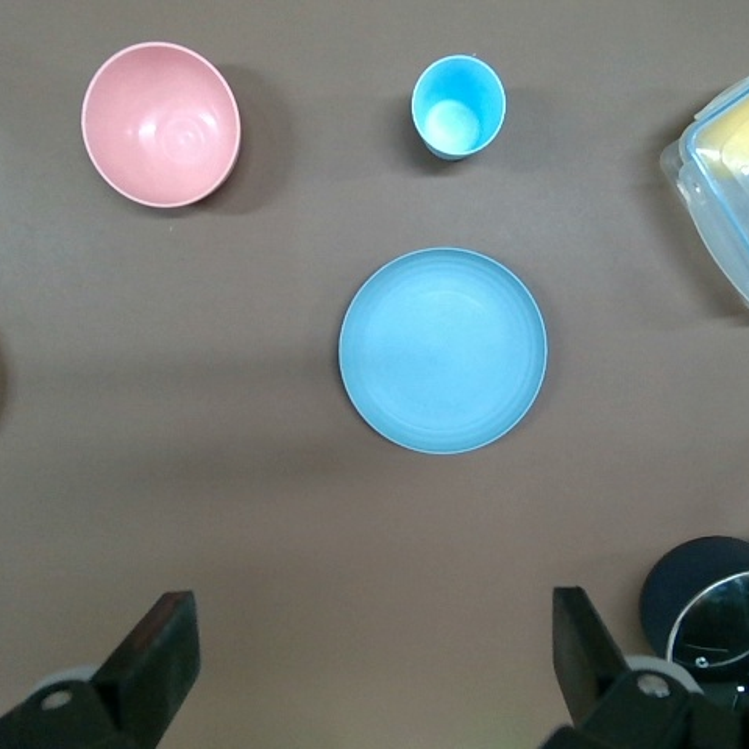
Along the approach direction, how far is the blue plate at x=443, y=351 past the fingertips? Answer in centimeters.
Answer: 43.3
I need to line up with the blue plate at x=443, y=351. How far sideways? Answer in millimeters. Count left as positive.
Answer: -41
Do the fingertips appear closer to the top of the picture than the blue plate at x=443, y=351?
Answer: no
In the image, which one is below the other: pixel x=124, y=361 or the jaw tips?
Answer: the jaw tips
